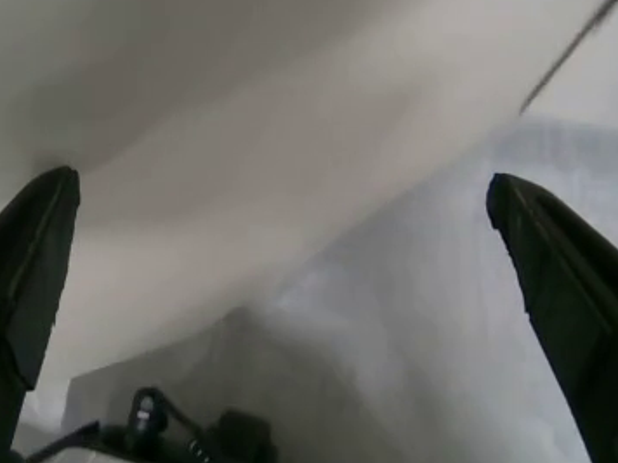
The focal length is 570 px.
more distant: the spot at pixel <598, 210> or the spot at pixel <158, 437> ... the spot at pixel <598, 210>
camera-to-spot at pixel <608, 146> distance ... 0.658 metres
camera-to-spot at pixel <433, 335> distance ... 0.680 metres
the spot at pixel <509, 422> depth estimate ... 0.668 metres
the spot at pixel <408, 257> depth estimate ... 0.687 metres
